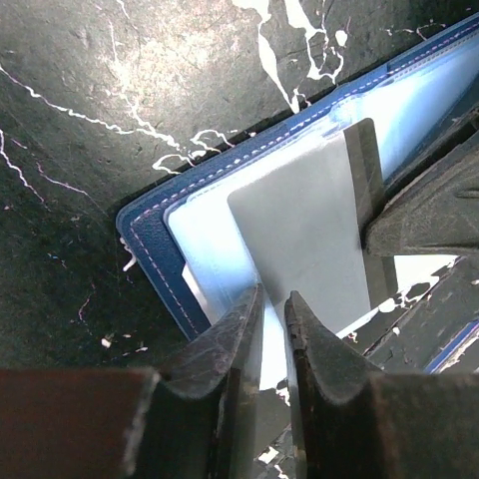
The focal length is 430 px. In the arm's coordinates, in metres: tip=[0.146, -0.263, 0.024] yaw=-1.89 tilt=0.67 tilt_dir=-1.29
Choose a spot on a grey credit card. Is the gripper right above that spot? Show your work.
Grey credit card: pixel (304, 210)
Where the gripper would land: (264, 289)
Gap right in the picture ~ 0.017 m
Gap up in the picture ~ 0.027 m
Picture right, in the arm's axes = (cos(yaw), sin(yaw)) = (cos(-1.89), sin(-1.89)) = (-0.314, -0.949)
Picture up, in the arm's axes = (-sin(yaw), cos(yaw)) = (0.949, -0.314)
Move = gap right * picture right + gap up * picture up = 0.017 * (-0.314, -0.949) + 0.027 * (0.949, -0.314) = (0.020, -0.025) m
Target = tip + move = (0.146, -0.263) + (0.020, -0.025) = (0.166, -0.288) m
Distance to move = sqrt(0.020**2 + (-0.025)**2) = 0.032 m
Lined up (within 0.02 m)? 0.032 >= 0.02, so no
